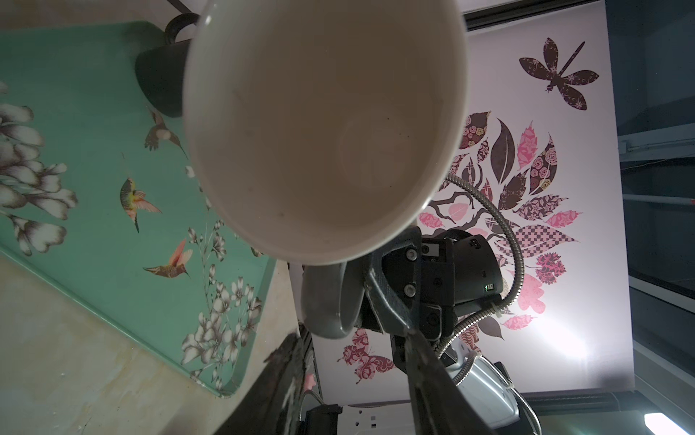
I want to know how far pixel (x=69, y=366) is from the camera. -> 20.6 cm
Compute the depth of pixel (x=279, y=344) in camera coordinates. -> 57.2 cm
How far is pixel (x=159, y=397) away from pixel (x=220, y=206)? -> 34.3 cm
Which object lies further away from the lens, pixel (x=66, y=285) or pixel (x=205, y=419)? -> Pixel (x=205, y=419)
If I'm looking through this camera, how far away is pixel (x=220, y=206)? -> 6.8 cm
